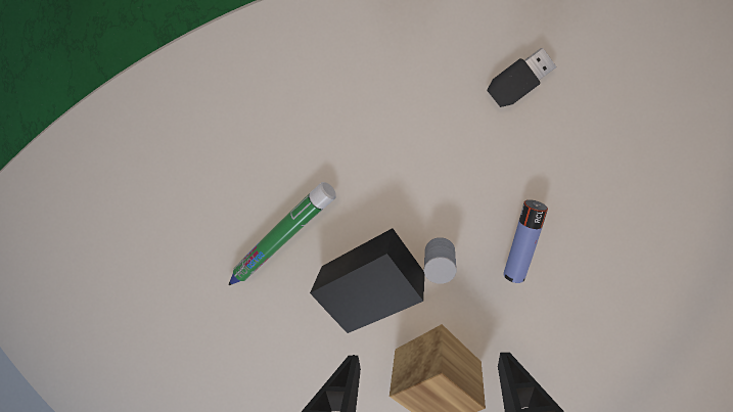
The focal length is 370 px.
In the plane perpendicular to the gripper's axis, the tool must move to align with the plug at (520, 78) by 5 cm right and 10 cm up.
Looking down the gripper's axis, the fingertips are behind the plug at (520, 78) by 9 cm.
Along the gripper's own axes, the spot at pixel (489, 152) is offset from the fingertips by 3 cm right, 5 cm up and 10 cm forward.
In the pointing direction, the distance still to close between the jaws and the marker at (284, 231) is 9 cm.
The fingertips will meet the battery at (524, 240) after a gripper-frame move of 6 cm right, 1 cm up and 8 cm forward.
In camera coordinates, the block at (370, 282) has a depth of 21 cm.
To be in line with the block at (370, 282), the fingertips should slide 3 cm left.
